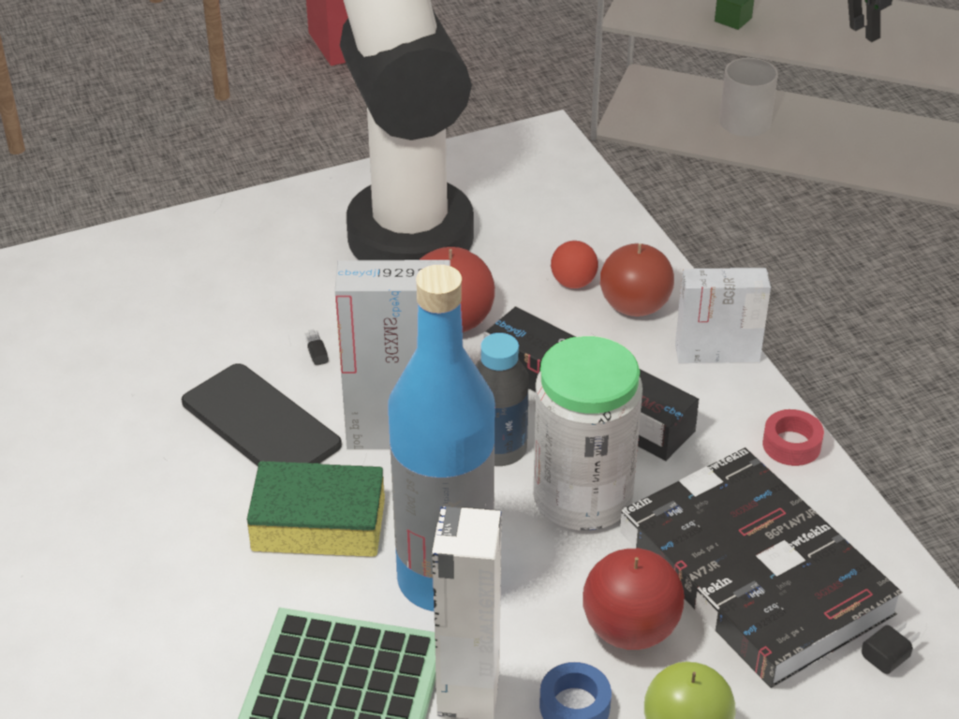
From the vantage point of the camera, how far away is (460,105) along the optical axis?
1.514 m

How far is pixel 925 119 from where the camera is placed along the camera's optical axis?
10.068ft

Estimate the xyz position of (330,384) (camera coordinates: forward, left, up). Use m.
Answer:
(1.510, 0.131, -0.022)

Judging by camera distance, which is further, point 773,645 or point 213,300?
point 213,300

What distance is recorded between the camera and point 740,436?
4.795 feet

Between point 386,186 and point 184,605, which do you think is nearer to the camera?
point 184,605

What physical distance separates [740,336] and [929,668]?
1.164 feet

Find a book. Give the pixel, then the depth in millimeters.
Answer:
[761, 565], 1320 millimeters

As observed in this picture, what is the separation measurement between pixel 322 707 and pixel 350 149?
1890 mm

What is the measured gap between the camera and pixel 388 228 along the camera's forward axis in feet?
5.302

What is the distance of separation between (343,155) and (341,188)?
1298 millimetres

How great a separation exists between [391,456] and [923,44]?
6.177 ft

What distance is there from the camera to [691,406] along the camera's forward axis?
4.700ft

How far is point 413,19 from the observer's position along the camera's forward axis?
146.2 centimetres

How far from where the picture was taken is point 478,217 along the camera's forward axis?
1.686 metres

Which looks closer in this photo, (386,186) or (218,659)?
(218,659)

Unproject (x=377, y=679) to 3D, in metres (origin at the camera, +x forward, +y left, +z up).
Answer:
(1.253, 0.074, -0.233)

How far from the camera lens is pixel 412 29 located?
146.7cm
